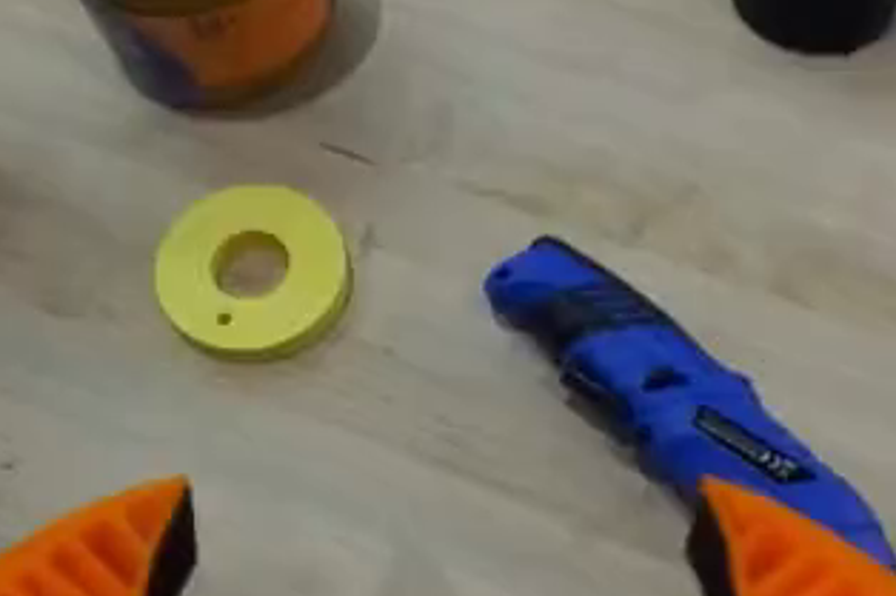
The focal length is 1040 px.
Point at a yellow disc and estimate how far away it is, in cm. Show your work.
Position in the image: (243, 329)
Opposite edges: (155, 272), (349, 272)
Size in the image = 349 - 155 = 194 px
Real size ≈ 9.0 cm
Distance from the camera = focal length × real size / size in the image = 1040 × 9.0 / 194 = 48.2 cm
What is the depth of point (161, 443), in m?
0.466
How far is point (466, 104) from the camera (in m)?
0.526
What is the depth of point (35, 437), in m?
0.470
